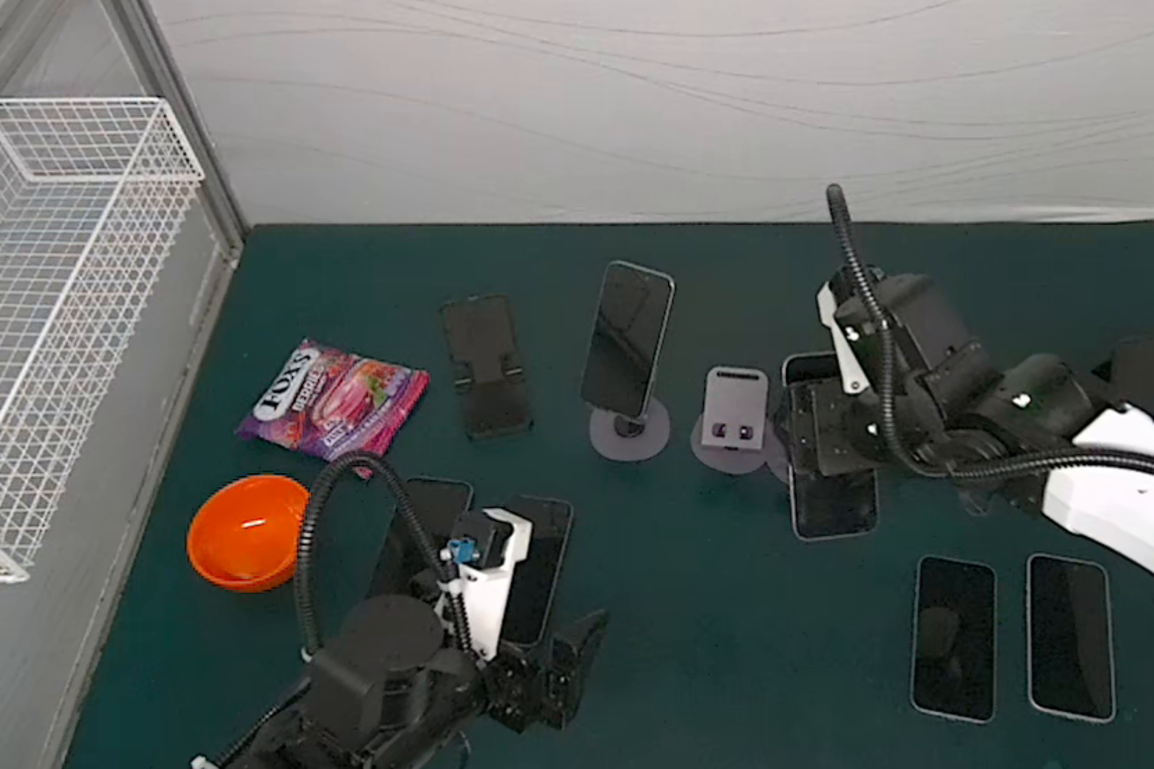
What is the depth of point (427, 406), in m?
1.084
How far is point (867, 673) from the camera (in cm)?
88.5
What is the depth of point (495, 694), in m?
0.676
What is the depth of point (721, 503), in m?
1.039
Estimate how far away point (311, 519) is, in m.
0.539
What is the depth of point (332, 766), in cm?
57.9
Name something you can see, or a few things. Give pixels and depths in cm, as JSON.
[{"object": "black folding phone stand", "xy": [482, 333], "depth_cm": 102.2}, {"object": "grey round stand base", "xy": [620, 435], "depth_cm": 105.4}]
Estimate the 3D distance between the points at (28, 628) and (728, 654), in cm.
60.4
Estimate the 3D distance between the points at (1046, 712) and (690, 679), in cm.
30.7
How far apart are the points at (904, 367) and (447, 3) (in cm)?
67.0
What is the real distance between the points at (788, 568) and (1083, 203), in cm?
59.9
